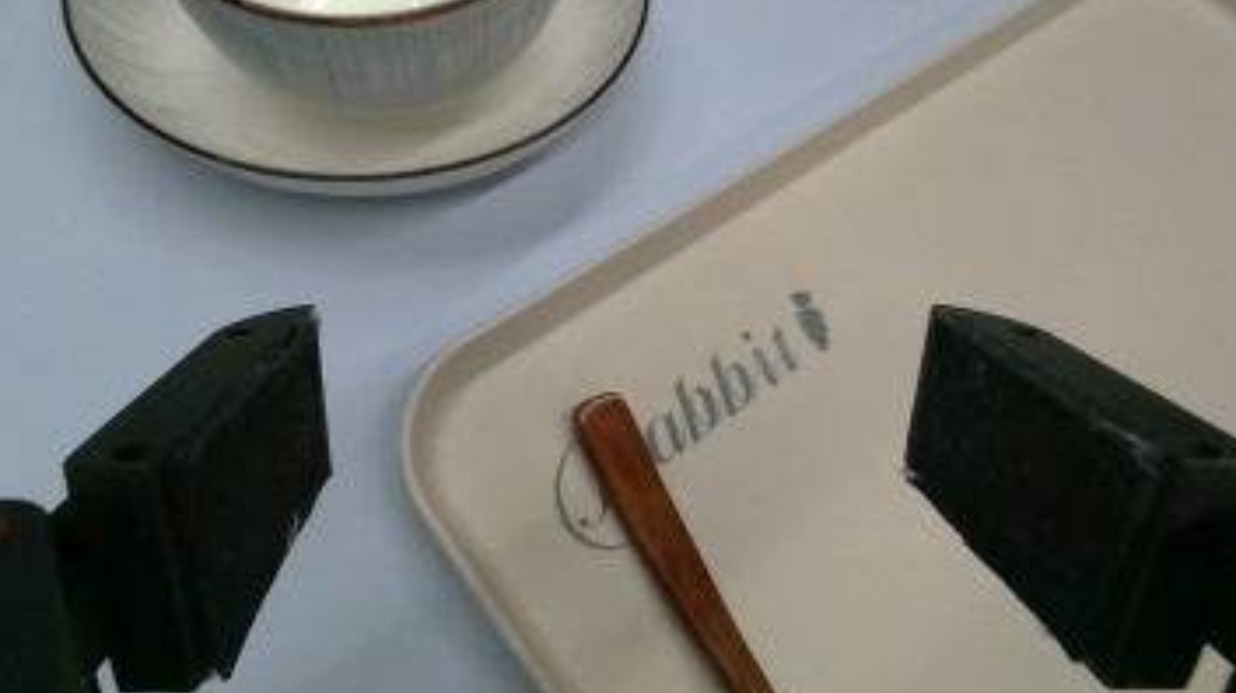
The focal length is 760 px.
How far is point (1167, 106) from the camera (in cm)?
28.3
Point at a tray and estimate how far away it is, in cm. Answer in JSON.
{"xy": [1059, 187], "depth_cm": 25.9}
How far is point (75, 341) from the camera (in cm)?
20.4
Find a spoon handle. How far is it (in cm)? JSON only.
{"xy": [607, 425], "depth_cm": 20.1}
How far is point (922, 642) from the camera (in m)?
0.187
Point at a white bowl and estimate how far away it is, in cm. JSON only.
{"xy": [327, 33], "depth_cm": 17.2}
